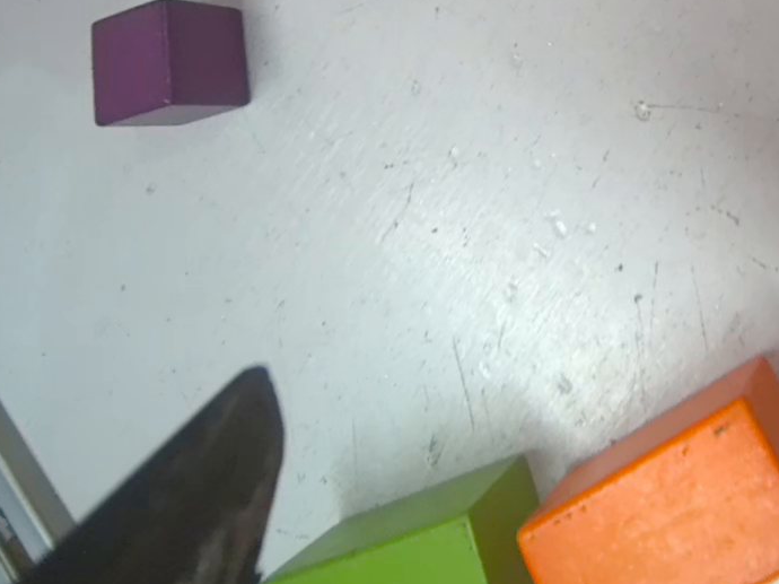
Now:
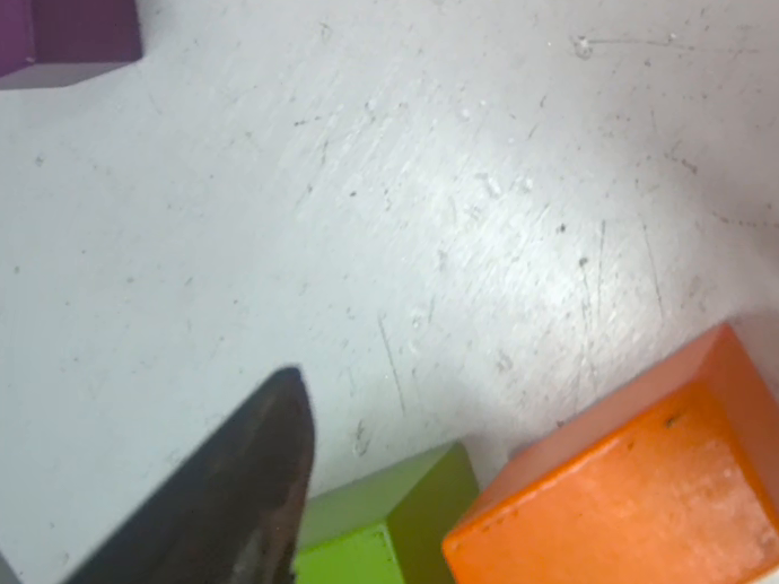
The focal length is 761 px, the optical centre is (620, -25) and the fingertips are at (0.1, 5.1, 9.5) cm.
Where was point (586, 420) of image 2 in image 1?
[638, 437]
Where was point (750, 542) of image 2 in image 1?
out of view
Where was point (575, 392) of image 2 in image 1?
[628, 414]
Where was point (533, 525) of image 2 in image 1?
[598, 520]
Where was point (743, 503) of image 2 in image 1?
out of view
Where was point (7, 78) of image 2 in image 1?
[141, 116]
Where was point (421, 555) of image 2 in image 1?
[498, 544]
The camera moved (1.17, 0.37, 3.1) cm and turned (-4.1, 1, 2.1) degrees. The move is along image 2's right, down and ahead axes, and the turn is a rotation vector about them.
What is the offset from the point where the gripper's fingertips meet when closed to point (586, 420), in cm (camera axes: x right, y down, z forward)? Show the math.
Same point in image 1: (638, 437)
Lens distortion: small, but non-square pixels can throw off triangulation
Depth by eye: about 15.2 cm
Right of the camera: about -0.7 cm
Down from the camera: about 8.3 cm
Offset = (right, down, depth) - fingertips = (-0.7, 8.3, 15.2) - (0.1, 5.1, 9.5) = (-0.8, 3.2, 5.7) cm
Between the fingers? no
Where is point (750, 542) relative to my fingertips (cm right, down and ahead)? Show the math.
Same point in image 1: out of view, so can't triangulate
Depth by eye: about 12.5 cm
Right of the camera: about 2.1 cm
Down from the camera: about 8.7 cm
Offset = (right, down, depth) - fingertips = (2.1, 8.7, 12.5) - (0.1, 5.1, 9.5) = (2.0, 3.6, 3.0) cm
Between the fingers? no
